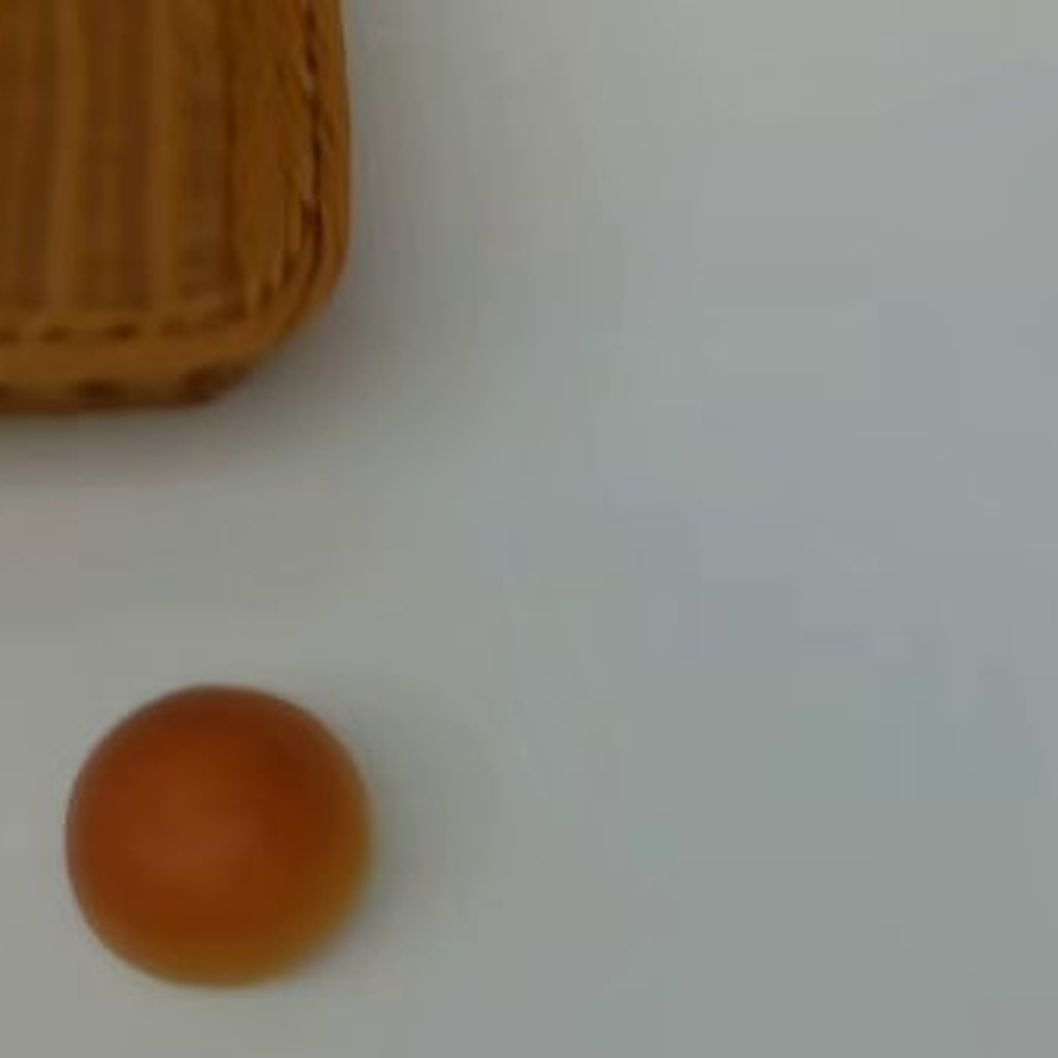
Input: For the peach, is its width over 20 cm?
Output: No
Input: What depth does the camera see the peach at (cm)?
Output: 38.0 cm
